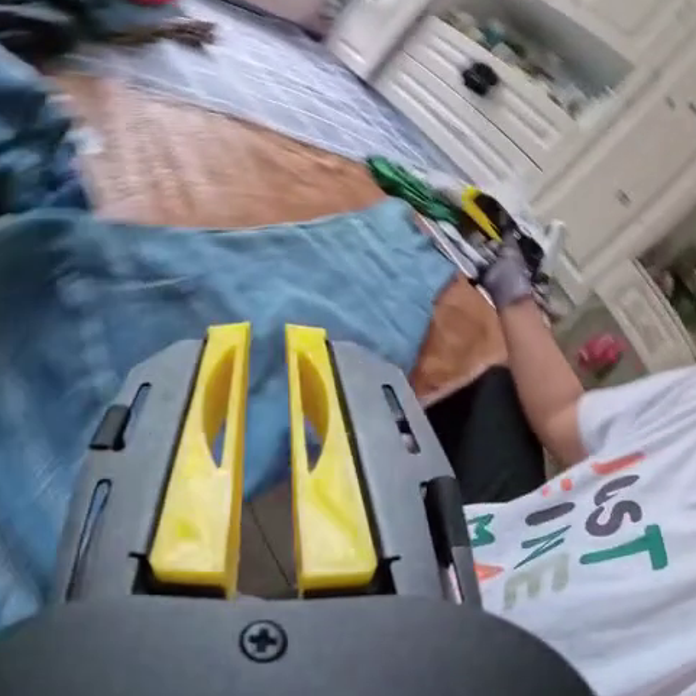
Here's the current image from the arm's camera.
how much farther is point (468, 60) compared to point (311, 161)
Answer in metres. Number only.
1.22

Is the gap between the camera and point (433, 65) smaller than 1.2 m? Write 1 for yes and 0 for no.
0

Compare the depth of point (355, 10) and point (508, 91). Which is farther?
point (355, 10)

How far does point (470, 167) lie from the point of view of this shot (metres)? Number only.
2.59

